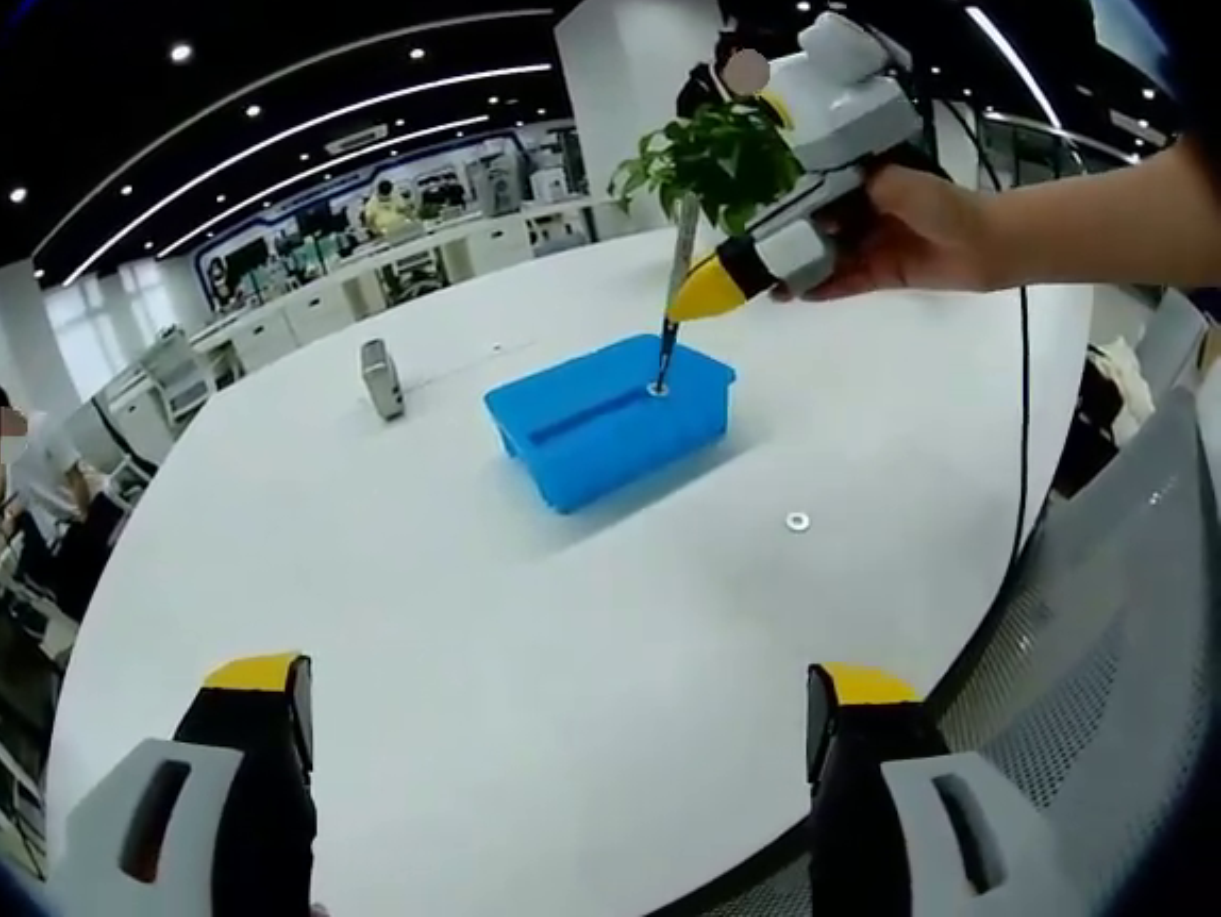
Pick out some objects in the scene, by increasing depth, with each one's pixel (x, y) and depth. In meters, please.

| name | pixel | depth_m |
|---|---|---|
| blue plastic bin | [583, 428] | 0.380 |
| green potted plant | [734, 158] | 0.503 |
| white cabinet | [256, 343] | 2.159 |
| white cabinet | [311, 313] | 2.232 |
| white cabinet | [503, 243] | 2.524 |

